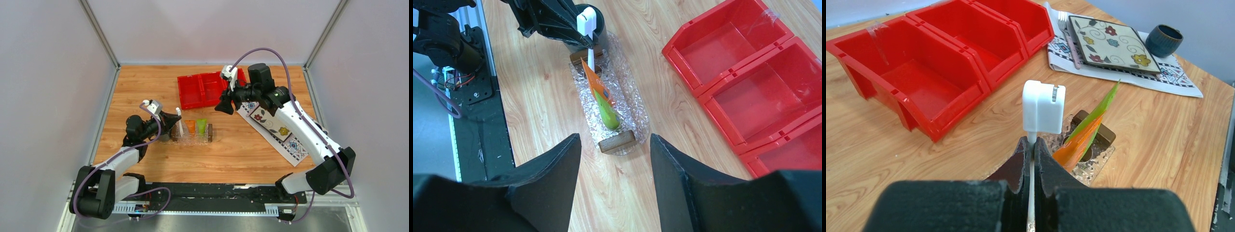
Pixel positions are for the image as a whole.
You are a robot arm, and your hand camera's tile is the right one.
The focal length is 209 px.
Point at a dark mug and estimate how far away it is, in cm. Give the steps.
Pixel: (1164, 39)
Edges: (1151, 30), (1175, 50)
Apparent size = √((1175 - 1151)² + (50 - 30)²) = 31 px
True size ≈ 8.7 cm
Depth = focal length × true size / apparent size = 209 × 8.7 / 31 = 58.7 cm
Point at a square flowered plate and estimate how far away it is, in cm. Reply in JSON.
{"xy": [1110, 43], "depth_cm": 56.2}
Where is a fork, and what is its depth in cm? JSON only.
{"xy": [1067, 29], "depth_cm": 56.8}
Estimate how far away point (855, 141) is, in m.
0.273
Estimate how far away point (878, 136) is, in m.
0.285
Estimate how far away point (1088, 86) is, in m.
0.452
